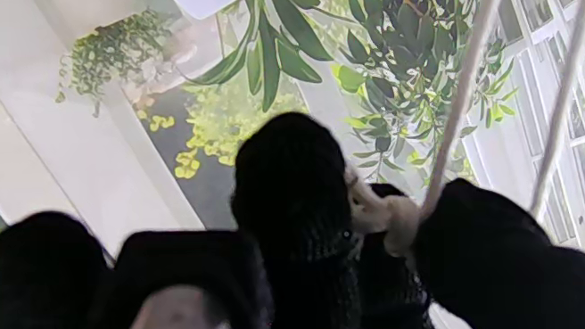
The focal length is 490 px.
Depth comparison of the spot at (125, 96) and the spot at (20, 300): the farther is the spot at (125, 96).
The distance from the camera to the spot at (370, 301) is 106 millimetres.
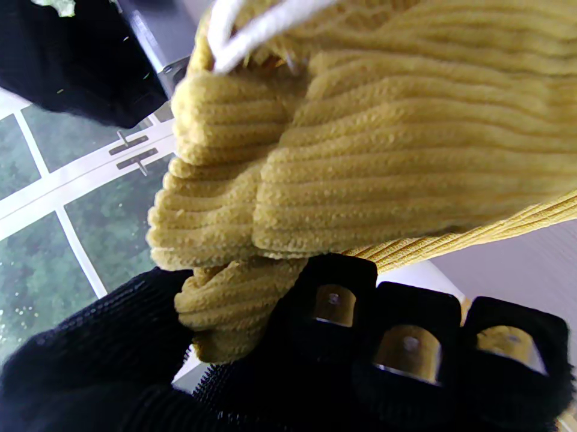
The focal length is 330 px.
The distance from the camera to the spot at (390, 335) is 86 millimetres.
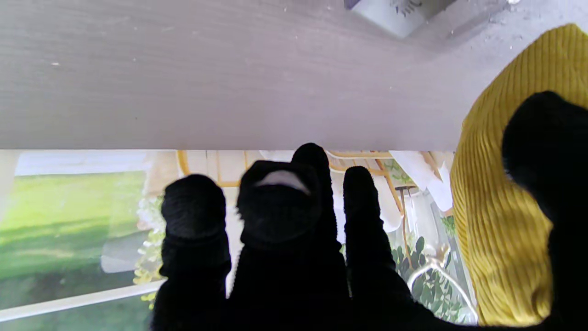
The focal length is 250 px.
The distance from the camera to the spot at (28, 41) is 169 millimetres.
